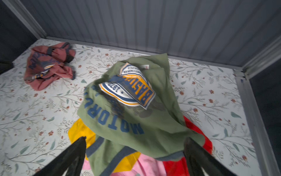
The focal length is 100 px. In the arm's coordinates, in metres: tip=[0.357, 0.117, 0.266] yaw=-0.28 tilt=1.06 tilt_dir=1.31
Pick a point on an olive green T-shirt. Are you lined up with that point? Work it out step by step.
Olive green T-shirt: pixel (129, 121)
Going straight down, the gripper lands at: (136, 148)
Error right in the image ≈ -0.016 m
Error up in the image ≈ 0.048 m
Image right, in the arm's axes = (cos(yaw), sin(yaw)) = (cos(-0.28), sin(-0.28)) = (0.961, -0.276)
Image up, in the arm's axes = (-sin(yaw), cos(yaw)) = (0.276, 0.961)
Move = error right × image right + error up × image up = -0.016 × (0.961, -0.276) + 0.048 × (0.276, 0.961) = (-0.002, 0.051) m
Target = tip + move = (0.357, 0.117) + (-0.002, 0.051) = (0.355, 0.168) m
Distance to move = √((-0.002)² + 0.051²) = 0.051 m
Lined up (within 0.02 m)? 0.051 ≥ 0.02, so no
